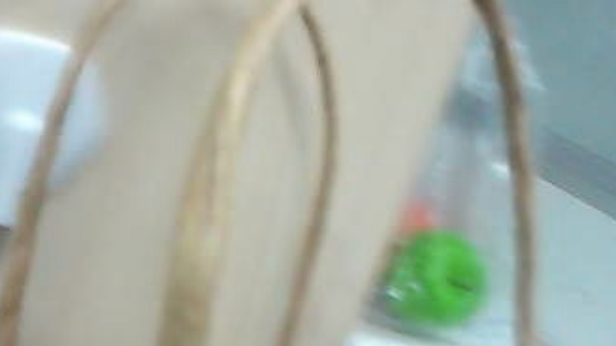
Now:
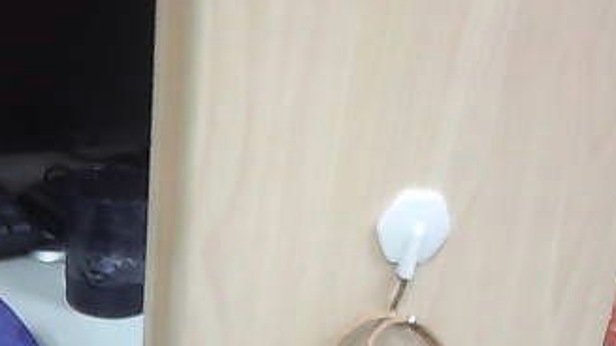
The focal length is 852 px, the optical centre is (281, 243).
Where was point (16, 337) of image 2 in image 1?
out of view
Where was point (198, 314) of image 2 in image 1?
out of view
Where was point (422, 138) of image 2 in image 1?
out of view
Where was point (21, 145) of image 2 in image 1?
out of view
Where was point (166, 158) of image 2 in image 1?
out of view
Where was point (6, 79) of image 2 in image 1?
out of view
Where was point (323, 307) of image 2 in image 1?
out of view
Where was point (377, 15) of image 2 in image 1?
out of view
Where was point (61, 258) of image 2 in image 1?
out of view
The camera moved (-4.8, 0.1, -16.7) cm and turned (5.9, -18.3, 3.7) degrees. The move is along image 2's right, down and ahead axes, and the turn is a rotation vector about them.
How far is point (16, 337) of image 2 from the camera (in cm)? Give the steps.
Same point in image 1: out of view, so can't triangulate
Depth by eye ~ 54.0 cm
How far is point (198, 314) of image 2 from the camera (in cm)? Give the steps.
Same point in image 1: out of view, so can't triangulate
Depth by eye ~ 30.6 cm
